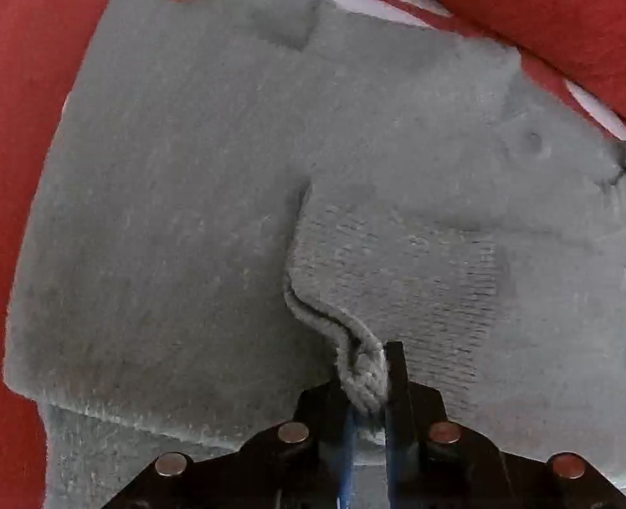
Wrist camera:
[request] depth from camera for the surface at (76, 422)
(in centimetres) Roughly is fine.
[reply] ~9 centimetres.
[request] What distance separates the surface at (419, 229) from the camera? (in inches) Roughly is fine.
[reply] ~5 inches.
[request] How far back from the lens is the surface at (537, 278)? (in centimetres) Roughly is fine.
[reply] ~14 centimetres.
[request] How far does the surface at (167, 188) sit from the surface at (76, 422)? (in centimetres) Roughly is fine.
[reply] ~8 centimetres.
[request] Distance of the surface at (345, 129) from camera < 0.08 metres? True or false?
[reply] False.
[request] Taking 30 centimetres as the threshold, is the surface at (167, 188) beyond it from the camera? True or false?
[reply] False.
